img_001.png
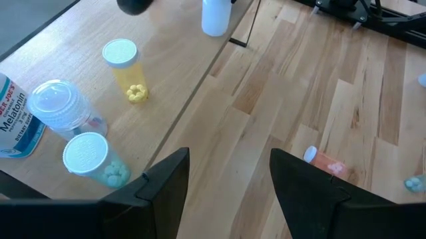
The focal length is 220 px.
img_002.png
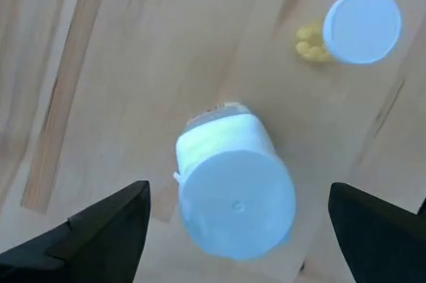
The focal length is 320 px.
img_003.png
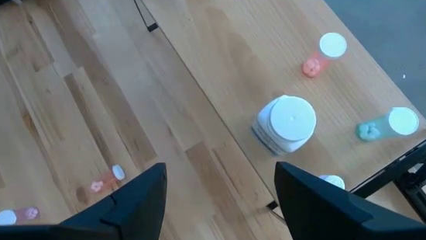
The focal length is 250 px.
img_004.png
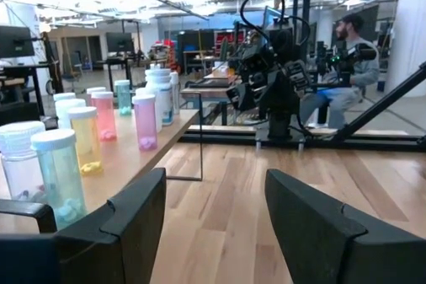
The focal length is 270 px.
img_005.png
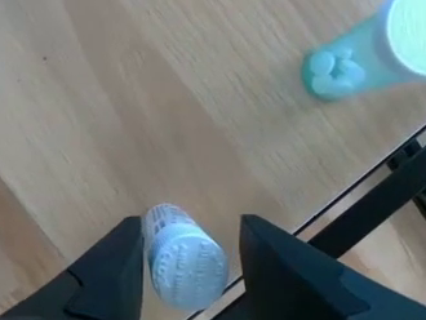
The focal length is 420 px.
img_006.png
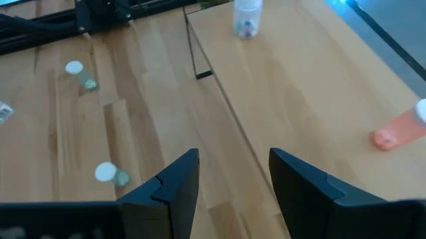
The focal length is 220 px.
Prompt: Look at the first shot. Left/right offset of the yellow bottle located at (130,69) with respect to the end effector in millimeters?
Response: Left 79 millimetres.

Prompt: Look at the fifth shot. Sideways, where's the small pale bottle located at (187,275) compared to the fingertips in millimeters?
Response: Left 4 millimetres.

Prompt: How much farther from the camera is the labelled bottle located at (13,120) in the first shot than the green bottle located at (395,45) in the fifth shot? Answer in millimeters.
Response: 50 millimetres.

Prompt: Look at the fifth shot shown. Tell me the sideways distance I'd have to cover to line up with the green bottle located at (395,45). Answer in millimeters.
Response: Right 53 millimetres.

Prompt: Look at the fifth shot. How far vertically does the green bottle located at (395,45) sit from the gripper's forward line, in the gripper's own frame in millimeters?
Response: Up 46 millimetres.

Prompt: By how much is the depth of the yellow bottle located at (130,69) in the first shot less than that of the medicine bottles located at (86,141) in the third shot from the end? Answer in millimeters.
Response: 79 millimetres.

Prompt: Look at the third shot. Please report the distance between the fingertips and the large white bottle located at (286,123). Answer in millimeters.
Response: 122 millimetres.

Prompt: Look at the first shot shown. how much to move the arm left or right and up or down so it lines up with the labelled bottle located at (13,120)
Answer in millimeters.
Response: Left 162 millimetres, then up 2 millimetres.

